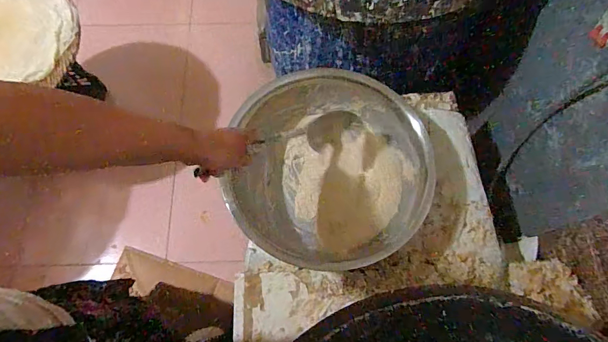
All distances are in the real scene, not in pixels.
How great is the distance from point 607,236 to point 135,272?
4.142ft

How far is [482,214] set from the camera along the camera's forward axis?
2.430 ft

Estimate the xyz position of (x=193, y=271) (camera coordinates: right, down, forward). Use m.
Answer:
(-0.364, 0.332, 1.250)

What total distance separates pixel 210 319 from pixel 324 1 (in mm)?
942

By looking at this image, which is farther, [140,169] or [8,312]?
[140,169]

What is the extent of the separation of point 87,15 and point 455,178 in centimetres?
169.2

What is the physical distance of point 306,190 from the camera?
2.484ft

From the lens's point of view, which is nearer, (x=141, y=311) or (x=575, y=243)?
(x=575, y=243)

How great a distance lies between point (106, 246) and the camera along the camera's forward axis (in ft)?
4.28

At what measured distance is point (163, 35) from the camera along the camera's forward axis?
5.756 ft

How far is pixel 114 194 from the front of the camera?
140.1 cm

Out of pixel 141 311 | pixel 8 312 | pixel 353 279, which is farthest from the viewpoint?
pixel 141 311

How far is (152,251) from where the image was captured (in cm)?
130.0

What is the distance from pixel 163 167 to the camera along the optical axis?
1428 mm

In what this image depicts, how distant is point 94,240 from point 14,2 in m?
0.76

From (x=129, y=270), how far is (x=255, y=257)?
2.466ft

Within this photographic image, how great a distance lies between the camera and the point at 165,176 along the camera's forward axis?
1429 millimetres

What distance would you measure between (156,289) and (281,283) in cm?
69.9

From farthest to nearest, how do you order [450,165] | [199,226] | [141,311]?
[199,226] → [141,311] → [450,165]

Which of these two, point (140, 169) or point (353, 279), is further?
point (140, 169)

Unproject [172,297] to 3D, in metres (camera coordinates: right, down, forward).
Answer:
(-0.417, 0.402, 1.197)

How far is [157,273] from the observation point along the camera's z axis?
1.25 metres

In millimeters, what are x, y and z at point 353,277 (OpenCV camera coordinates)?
(92, 197, 696)
